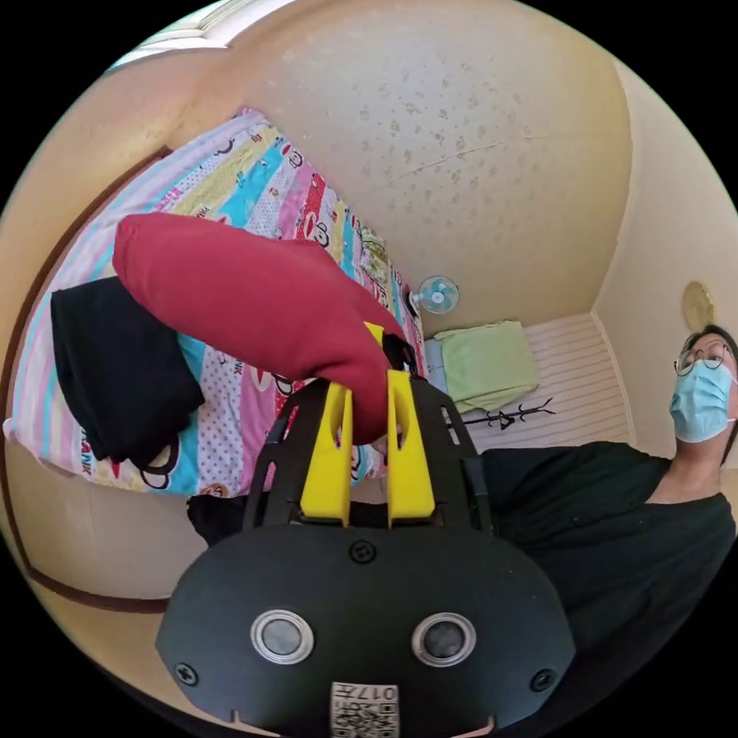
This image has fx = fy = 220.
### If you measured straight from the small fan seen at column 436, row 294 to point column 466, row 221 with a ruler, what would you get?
0.57 m

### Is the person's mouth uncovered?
No, a mask covers it.

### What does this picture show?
A fisheye view of a bedroom shows a black gripper with yellow jaws holding a red cloth above a bed with a colorful patterned sheet and a folded black cloth, with a masked person wearing glasses at the right.

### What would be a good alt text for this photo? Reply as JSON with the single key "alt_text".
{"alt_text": "A gripper with yellow jaws holds a red cloth over a bed with a colorful striped sheet, while a person in a face mask stands to the right."}

